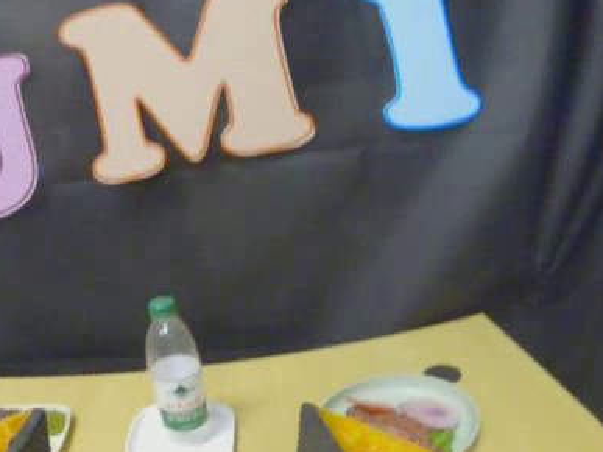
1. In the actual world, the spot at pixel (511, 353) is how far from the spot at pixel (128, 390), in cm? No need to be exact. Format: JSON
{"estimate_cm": 59}
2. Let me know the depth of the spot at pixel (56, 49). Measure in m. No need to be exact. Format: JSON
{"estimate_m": 0.69}
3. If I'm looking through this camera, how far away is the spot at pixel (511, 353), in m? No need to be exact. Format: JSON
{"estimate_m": 0.72}
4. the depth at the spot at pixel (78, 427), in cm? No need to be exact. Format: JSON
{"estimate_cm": 61}
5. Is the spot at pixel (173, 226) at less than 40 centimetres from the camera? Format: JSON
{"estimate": false}
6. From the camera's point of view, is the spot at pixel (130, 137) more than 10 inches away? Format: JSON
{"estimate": true}
